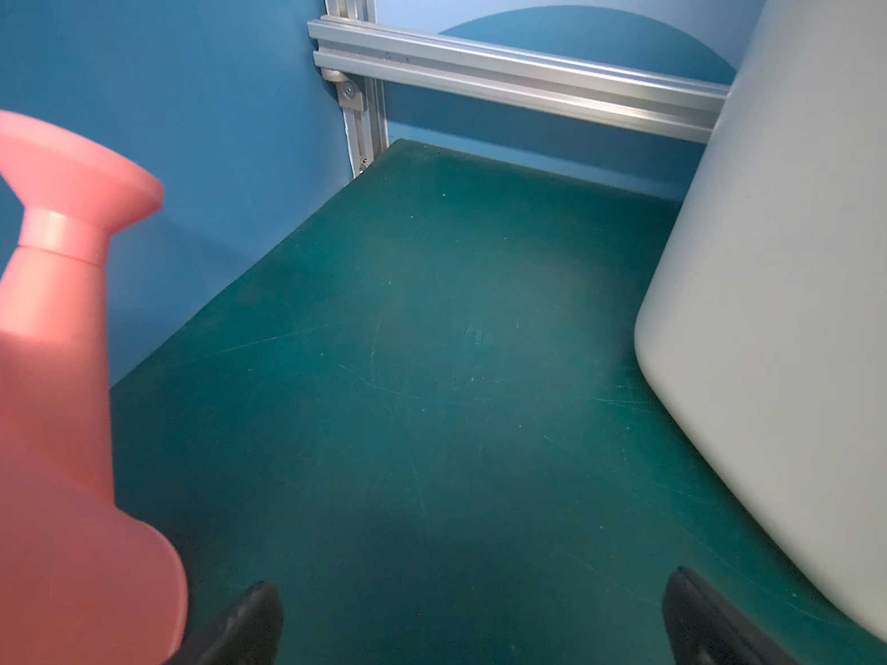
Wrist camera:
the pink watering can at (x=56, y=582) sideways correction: left by 10.1 cm
